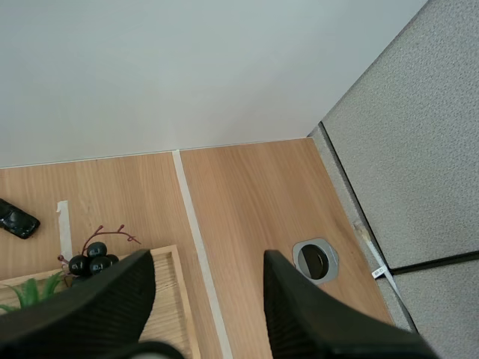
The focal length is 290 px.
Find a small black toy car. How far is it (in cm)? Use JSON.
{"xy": [16, 221], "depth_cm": 34.2}
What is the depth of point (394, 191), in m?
0.421
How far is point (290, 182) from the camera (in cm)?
50.9
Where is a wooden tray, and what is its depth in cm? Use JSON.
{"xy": [170, 324], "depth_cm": 35.3}
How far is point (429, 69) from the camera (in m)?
0.343
